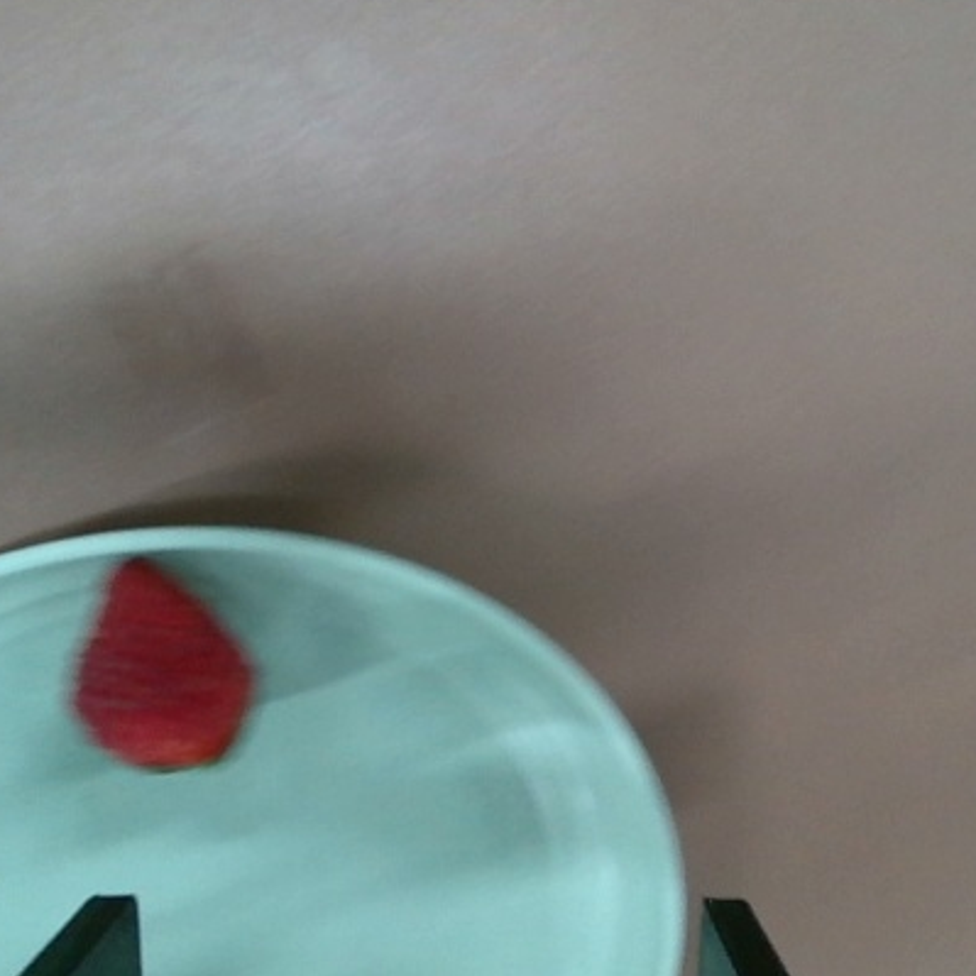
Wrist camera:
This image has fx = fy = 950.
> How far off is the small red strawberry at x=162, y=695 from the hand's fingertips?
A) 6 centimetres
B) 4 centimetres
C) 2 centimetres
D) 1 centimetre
A)
